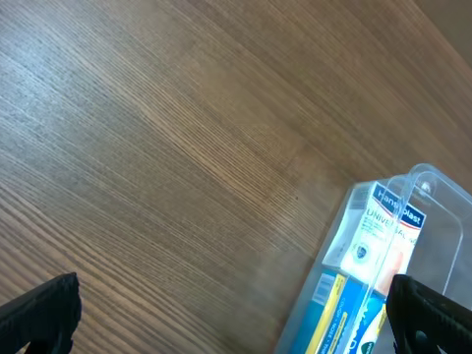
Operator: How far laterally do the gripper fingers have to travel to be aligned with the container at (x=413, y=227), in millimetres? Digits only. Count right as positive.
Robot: 199
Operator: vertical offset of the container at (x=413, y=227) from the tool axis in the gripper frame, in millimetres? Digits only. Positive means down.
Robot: 134
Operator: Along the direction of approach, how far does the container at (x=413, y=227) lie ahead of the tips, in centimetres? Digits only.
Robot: 22.4
